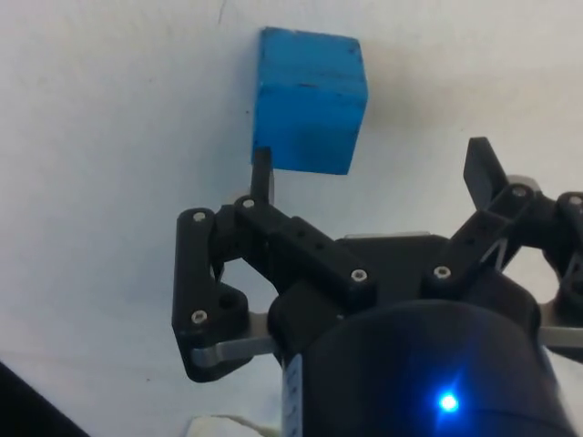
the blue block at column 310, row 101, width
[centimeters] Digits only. 4.9
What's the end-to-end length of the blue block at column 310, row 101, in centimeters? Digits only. 6.9
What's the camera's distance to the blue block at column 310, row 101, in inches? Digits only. 9.8
